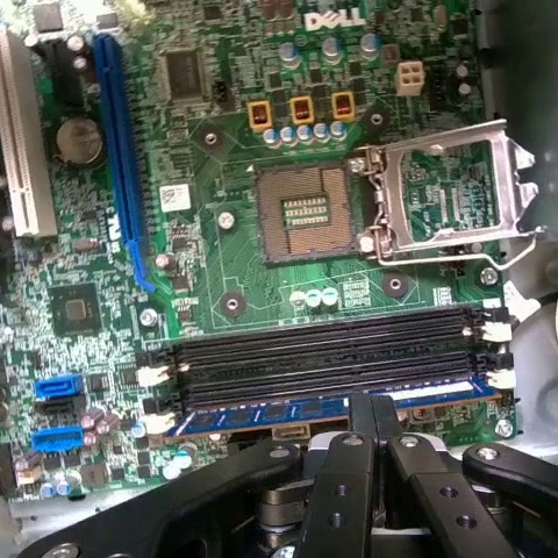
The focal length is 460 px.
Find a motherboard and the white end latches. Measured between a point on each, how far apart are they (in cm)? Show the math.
Motherboard: pixel (199, 233), depth ~ 20.9 cm
White end latches: pixel (499, 377), depth ~ 19.7 cm
Gap in the image plane ~ 14.7 cm
Depth gap = 20.9 - 19.7 = 1.2 cm
Total distance = sqrt(gap in the image plane**2 + depth gap**2) = sqrt(14.7**2 + 1.2**2) = 14.7 cm
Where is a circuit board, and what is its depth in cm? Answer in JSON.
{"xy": [245, 292], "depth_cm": 21.1}
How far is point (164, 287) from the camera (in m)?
0.210
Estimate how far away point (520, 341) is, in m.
0.224
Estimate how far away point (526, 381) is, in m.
0.226
